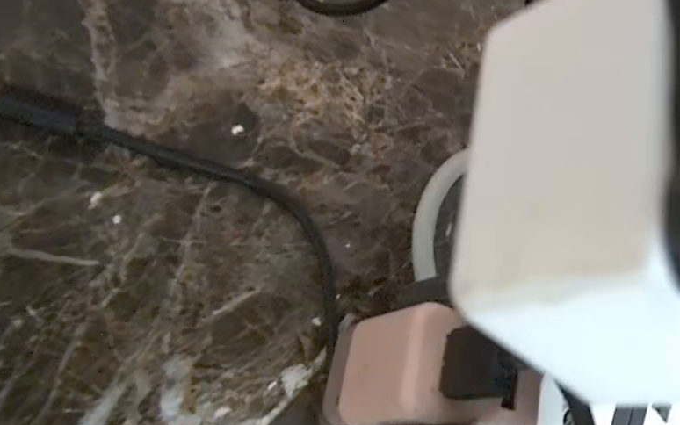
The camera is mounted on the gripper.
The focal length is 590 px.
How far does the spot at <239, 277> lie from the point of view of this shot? 18.4 centimeters
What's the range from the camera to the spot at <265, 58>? 19.8 centimeters
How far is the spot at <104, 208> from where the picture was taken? 17.6 centimeters
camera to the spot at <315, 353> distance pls 18.7 centimeters
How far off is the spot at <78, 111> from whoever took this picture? 17.8 centimeters
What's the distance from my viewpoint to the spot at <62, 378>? 16.7 centimeters
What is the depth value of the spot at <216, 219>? 18.5 centimeters
